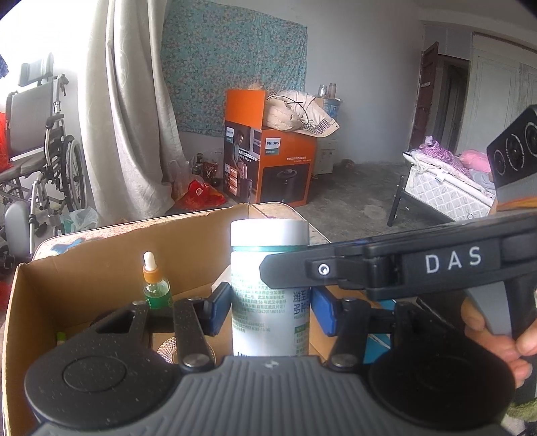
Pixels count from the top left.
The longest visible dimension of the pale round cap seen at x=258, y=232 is 4.0 cm.
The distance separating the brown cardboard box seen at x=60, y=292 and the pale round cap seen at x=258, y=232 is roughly 26.7 cm.
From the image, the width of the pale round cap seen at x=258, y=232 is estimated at 1.3 cm.
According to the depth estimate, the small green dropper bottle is 25.4 cm from the camera.
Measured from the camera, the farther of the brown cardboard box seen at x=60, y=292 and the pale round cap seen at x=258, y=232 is the brown cardboard box.
